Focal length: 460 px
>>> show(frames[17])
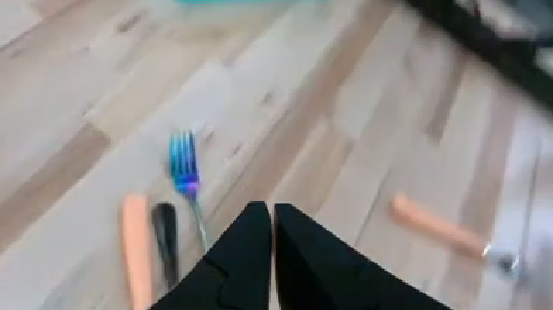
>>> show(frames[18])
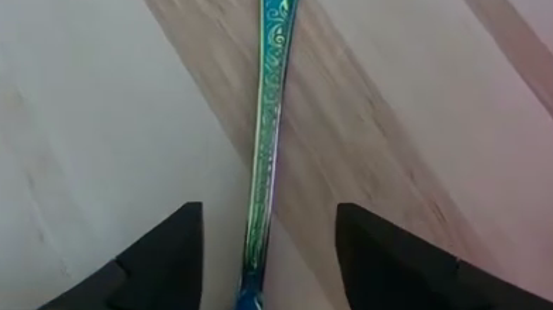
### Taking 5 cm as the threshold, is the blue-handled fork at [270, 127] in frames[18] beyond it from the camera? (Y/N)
Y.

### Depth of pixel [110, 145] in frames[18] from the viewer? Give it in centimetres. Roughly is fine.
Approximately 12 cm.

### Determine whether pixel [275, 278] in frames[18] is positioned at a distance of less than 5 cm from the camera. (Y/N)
N.

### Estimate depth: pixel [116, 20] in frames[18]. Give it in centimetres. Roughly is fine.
Approximately 13 cm.

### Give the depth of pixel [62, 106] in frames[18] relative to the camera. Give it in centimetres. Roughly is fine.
Approximately 12 cm.

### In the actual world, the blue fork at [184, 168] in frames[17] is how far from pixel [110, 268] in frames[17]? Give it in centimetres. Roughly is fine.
Approximately 10 cm.

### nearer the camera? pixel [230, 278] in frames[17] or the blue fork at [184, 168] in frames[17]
Pixel [230, 278] in frames[17].

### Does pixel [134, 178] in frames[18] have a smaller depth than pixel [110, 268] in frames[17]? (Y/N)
Y.

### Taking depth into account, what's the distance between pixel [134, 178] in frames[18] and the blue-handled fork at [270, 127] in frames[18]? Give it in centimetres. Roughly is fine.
Approximately 4 cm.

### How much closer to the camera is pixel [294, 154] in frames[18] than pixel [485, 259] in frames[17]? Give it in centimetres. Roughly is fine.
37 cm.

